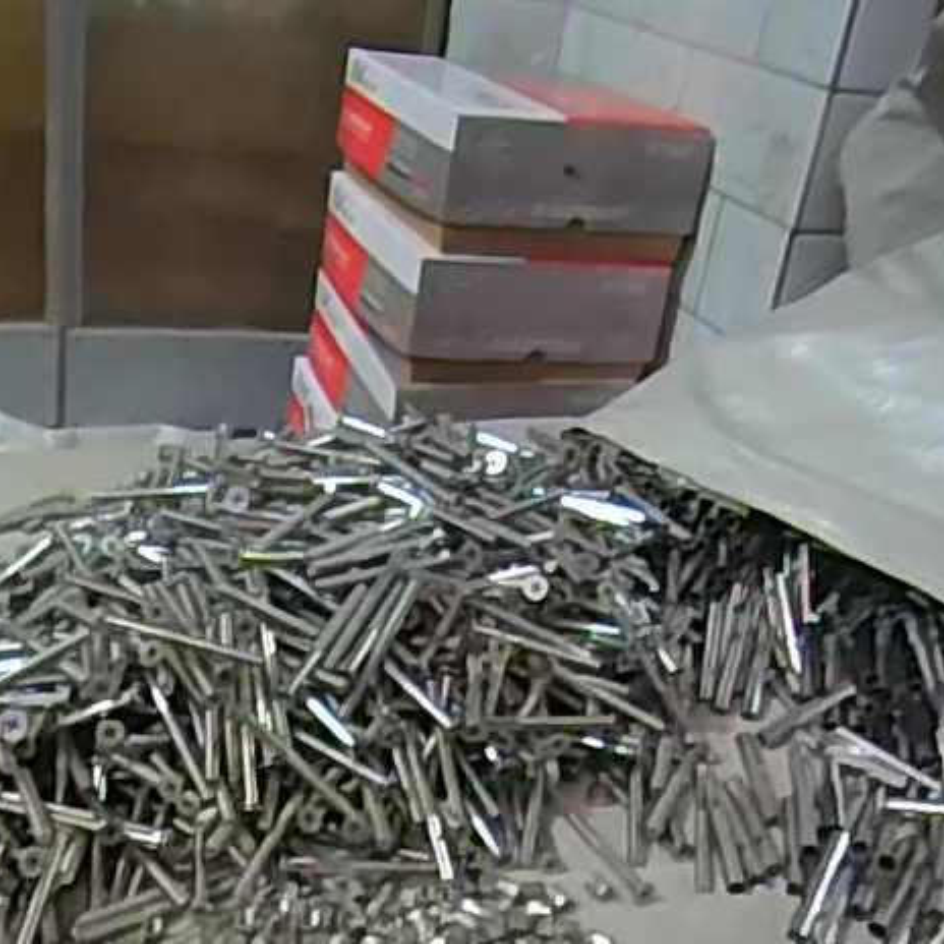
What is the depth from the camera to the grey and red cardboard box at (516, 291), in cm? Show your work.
Edge pixels: (323, 245), (657, 346)
Actual size parallel to the image plane ≈ 41.8 cm
Apparent size = √((657 - 323)² + (346 - 245)²) = 349 px
Focal length ≈ 1260 px
Distance from the camera = focal length · actual size / apparent size = 1260 · 41.8 / 349 = 150.9 cm
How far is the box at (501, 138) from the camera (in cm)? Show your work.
Edge pixels: (338, 122), (707, 188)
Actual size parallel to the image plane ≈ 43.3 cm
Apparent size = √((707 - 338)² + (188 - 122)²) = 375 px
Distance from the camera = focal length · actual size / apparent size = 1260 · 43.3 / 375 = 145.5 cm
